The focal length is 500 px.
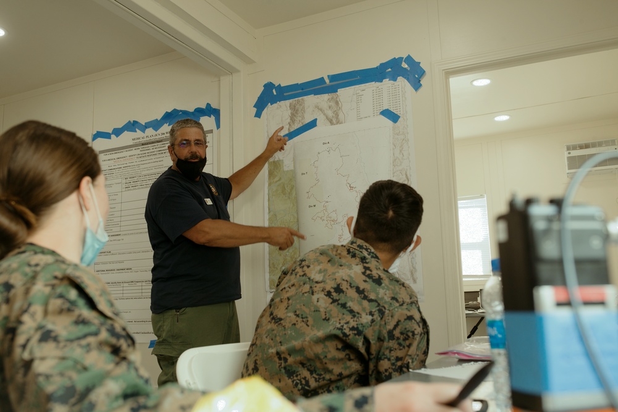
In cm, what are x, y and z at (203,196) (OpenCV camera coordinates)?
(-51, -5, 241)

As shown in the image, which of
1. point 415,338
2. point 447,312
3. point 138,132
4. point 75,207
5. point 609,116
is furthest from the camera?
point 609,116

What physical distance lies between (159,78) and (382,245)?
7.50 ft

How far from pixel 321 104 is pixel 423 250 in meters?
0.95

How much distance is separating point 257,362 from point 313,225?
1.44m

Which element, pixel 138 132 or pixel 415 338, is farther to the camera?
pixel 138 132

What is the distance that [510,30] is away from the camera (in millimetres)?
2357

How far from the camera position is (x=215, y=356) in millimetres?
1392

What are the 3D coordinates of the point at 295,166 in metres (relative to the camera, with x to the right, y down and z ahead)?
(-0.07, -0.22, 2.74)

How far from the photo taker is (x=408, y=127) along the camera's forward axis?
2.49 meters

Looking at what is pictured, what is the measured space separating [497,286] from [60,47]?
9.74 ft

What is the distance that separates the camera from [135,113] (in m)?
3.25

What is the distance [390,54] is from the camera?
259 centimetres

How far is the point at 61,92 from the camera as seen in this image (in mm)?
3496

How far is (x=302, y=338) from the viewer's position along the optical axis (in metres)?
1.20

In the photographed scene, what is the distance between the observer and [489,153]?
5.63 m

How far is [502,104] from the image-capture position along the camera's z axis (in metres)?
4.57

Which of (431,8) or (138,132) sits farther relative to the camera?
(138,132)

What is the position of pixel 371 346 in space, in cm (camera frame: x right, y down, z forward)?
(15, 33, 120)

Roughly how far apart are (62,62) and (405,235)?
2.77 m

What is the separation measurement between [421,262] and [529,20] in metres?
1.24

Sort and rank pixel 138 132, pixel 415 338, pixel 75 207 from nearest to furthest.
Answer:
pixel 75 207 < pixel 415 338 < pixel 138 132
